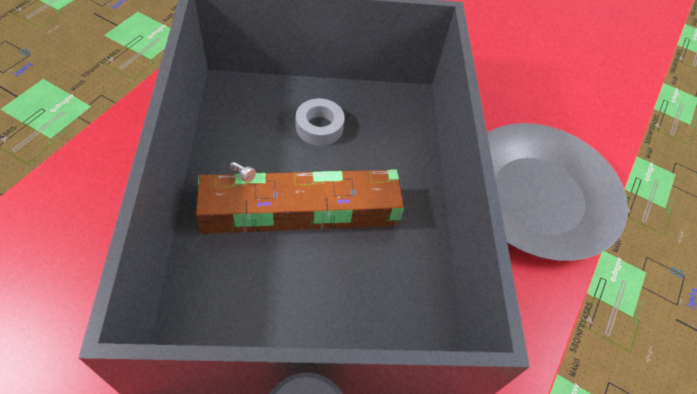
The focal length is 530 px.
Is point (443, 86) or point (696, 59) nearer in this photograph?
point (443, 86)

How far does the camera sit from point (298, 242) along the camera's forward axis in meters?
0.534

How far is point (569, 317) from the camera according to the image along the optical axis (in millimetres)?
516

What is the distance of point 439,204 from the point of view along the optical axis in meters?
0.574

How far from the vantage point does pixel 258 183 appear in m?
0.525

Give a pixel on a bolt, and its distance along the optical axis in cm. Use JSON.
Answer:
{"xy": [243, 173], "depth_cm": 51.4}

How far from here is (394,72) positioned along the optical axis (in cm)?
65.9

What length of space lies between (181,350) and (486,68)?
0.534 metres

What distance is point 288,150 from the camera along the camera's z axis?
598 millimetres

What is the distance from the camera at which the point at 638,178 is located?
157.1cm

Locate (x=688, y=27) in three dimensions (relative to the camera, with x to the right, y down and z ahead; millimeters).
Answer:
(1297, -649, 2009)

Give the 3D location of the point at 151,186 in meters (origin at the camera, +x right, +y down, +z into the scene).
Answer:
(-0.166, -0.009, 0.449)

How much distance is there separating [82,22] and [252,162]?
147.8 cm

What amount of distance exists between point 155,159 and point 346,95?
0.269m

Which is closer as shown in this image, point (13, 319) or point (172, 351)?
point (172, 351)

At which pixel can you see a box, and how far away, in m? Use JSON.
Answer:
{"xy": [298, 201], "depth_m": 0.518}

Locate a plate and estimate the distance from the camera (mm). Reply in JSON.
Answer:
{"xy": [555, 192], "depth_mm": 595}

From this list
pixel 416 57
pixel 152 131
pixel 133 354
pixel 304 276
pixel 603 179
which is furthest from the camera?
pixel 416 57

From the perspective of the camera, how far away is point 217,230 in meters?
0.527

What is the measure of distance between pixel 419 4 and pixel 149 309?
1.350 ft
